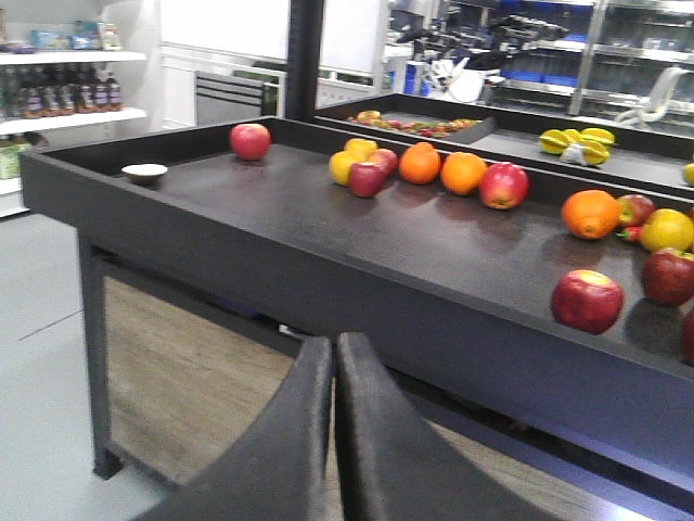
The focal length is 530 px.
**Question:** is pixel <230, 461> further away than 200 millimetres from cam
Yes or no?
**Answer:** No

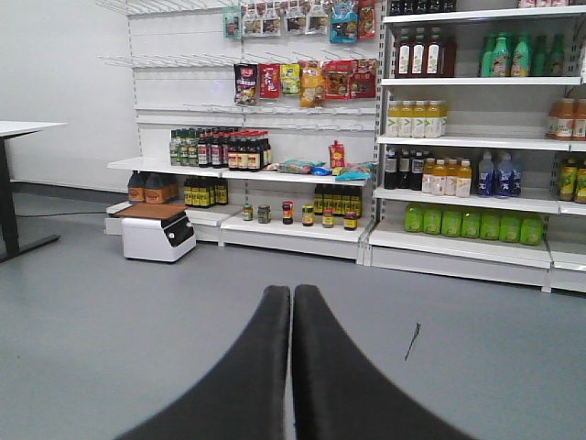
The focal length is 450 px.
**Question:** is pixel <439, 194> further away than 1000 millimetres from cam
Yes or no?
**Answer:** Yes

